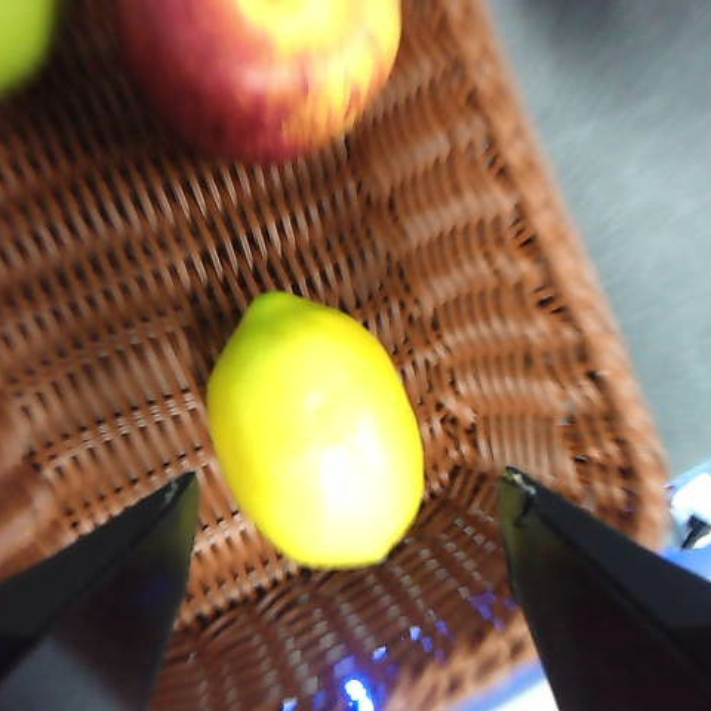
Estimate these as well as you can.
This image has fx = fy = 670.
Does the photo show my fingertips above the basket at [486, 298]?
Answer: No.
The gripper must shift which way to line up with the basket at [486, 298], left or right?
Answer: The basket at [486, 298]? right.
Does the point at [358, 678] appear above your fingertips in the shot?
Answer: No.
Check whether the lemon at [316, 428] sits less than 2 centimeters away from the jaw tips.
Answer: No.
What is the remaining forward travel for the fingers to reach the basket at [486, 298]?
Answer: About 9.1 centimeters.
